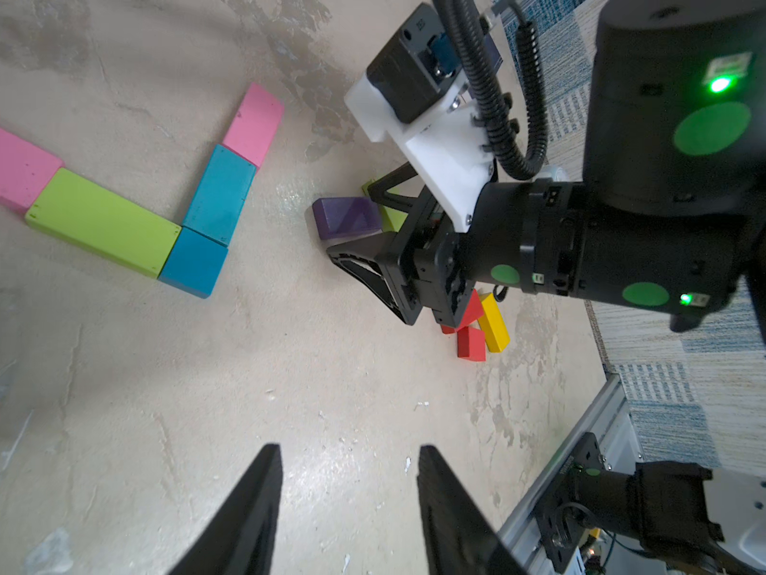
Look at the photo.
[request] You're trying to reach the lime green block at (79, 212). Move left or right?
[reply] left
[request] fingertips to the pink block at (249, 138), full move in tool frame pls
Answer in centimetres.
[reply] left 7.5 cm; up 6.9 cm; forward 18.2 cm
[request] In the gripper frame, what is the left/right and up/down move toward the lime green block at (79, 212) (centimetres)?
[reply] left 13.7 cm; up 4.4 cm
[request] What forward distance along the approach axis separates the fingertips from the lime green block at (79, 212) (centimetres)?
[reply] 9.5 cm
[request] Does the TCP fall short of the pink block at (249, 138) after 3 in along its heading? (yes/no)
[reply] yes
